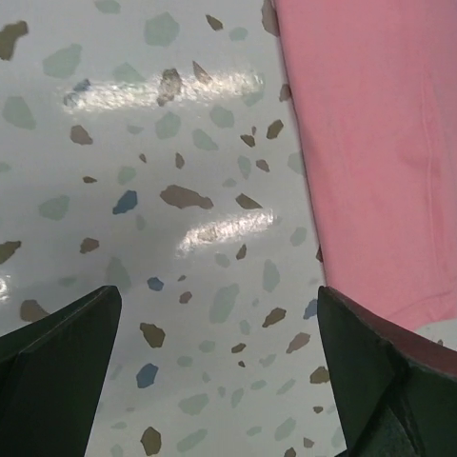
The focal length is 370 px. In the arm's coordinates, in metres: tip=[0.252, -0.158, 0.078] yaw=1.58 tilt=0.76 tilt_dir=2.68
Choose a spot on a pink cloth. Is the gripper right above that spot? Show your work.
Pink cloth: pixel (401, 83)
Spot straight below the gripper: (171, 253)
Error right in the picture ≈ 0.168 m
Error up in the picture ≈ 0.108 m
Picture right, in the arm's axes = (cos(yaw), sin(yaw)) = (cos(1.58), sin(1.58)) = (-0.009, 1.000)
Picture up, in the arm's axes = (-sin(yaw), cos(yaw)) = (-1.000, -0.009)
Move = error right × picture right + error up × picture up = 0.168 × (-0.009, 1.000) + 0.108 × (-1.000, -0.009) = (-0.110, 0.167) m
Target = tip + move = (0.252, -0.158) + (-0.110, 0.167) = (0.142, 0.009) m
Length of the move = √((-0.110)² + 0.167²) = 0.200 m
Lined up (within 0.02 m)? 0.200 ≥ 0.02, so no
